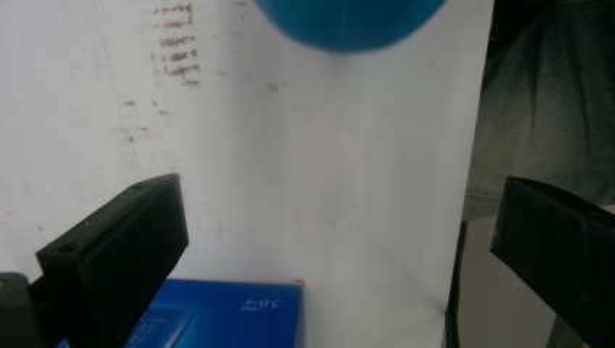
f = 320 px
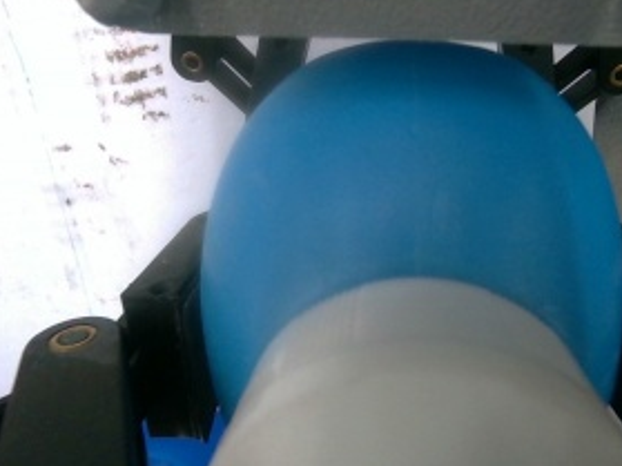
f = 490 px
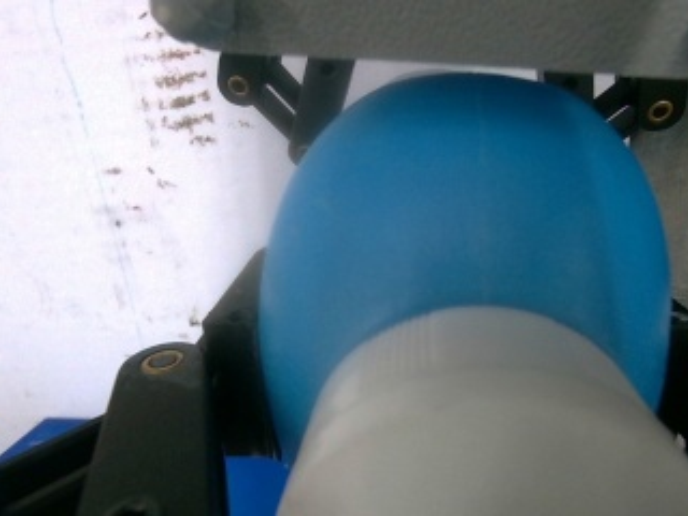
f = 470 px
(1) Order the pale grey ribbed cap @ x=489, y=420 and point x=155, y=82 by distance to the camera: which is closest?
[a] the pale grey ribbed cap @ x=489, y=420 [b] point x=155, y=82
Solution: [a] the pale grey ribbed cap @ x=489, y=420
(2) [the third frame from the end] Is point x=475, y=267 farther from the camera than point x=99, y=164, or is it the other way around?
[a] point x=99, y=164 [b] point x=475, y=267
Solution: [b] point x=475, y=267
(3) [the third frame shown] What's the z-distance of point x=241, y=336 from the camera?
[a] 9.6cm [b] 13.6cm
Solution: [a] 9.6cm
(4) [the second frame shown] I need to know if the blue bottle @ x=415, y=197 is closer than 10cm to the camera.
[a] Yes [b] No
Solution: [a] Yes
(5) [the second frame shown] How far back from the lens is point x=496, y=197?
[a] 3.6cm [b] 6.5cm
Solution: [b] 6.5cm
